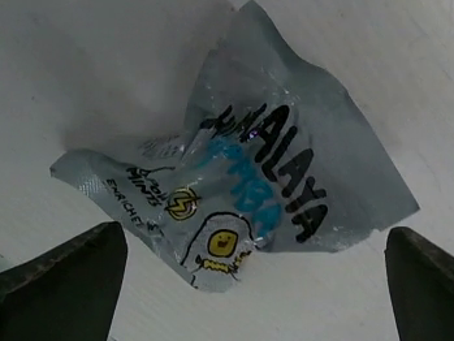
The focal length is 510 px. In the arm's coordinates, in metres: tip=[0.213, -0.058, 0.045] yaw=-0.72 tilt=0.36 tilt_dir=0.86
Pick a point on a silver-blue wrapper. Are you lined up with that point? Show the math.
Silver-blue wrapper: at (242, 181)
Spot straight below the gripper: (255, 199)
Error right in the picture ≈ -0.005 m
Error up in the picture ≈ 0.004 m
Picture right, in the arm's axes = (cos(yaw), sin(yaw)) = (cos(-0.72), sin(-0.72)) = (0.752, -0.659)
Picture up, in the arm's axes = (-sin(yaw), cos(yaw)) = (0.659, 0.752)
Move = error right * picture right + error up * picture up = -0.005 * (0.752, -0.659) + 0.004 * (0.659, 0.752) = (-0.001, 0.006) m
Target = tip + move = (0.213, -0.058) + (-0.001, 0.006) = (0.212, -0.052) m
Distance to move = sqrt((-0.001)^2 + 0.006^2) = 0.006 m
Lined up (within 0.02 m)? 0.006 < 0.02, so yes
